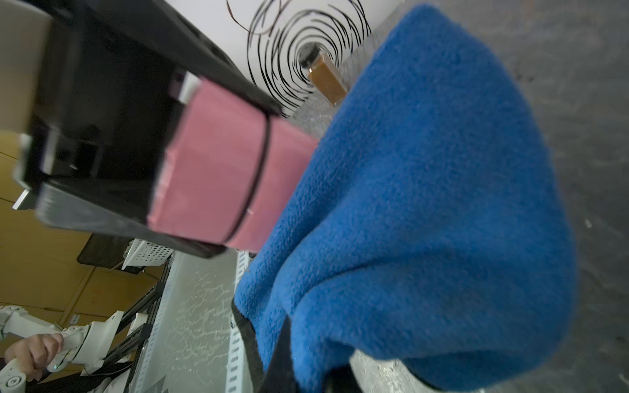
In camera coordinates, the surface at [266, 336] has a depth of 4 inches.
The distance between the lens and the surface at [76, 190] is 4 inches.
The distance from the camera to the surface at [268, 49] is 22 inches.
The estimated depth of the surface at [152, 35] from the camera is 3 inches.
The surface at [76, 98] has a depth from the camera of 4 inches.
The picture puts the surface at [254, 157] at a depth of 3 inches.
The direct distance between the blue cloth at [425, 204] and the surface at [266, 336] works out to 3 inches.
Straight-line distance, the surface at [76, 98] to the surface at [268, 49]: 21 inches.
